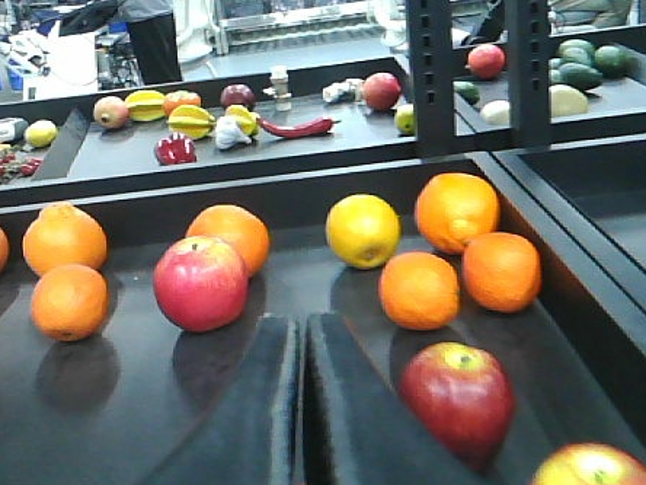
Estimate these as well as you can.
According to the wrist camera, the dark red apple at pixel (456, 388) sits relative to the claw's center line at 0.221 m down.
The sideways correction needed to align the end effector with the dark red apple at pixel (456, 388) is 0.107 m to the right.
The dark red apple at pixel (456, 388) lies ahead of the gripper tips, along the gripper axis, by 0.294 m.
